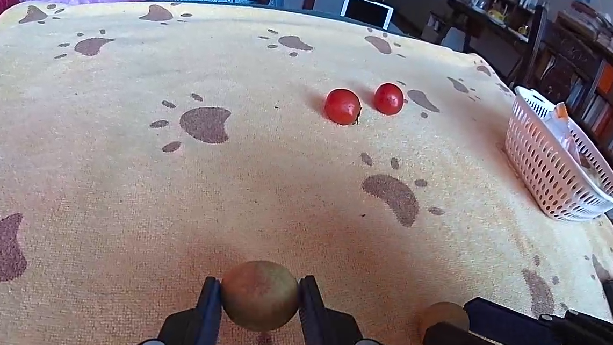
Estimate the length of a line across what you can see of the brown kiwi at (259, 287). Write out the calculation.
Actual span: about 2.6 cm
Endpoints: (259, 260), (259, 331)
Apparent span = 331 - 260 = 71 px
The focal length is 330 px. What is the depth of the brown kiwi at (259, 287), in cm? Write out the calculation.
Distance from the camera = focal length * actual span / apparent span = 330 * 2.6 / 71 = 12.1 cm
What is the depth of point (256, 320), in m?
0.110
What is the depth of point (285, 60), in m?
0.319
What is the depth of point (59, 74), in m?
0.238
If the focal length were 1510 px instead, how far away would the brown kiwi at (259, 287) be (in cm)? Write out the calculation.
Distance from the camera = focal length * actual span / apparent span = 1510 * 2.6 / 71 = 55.3 cm
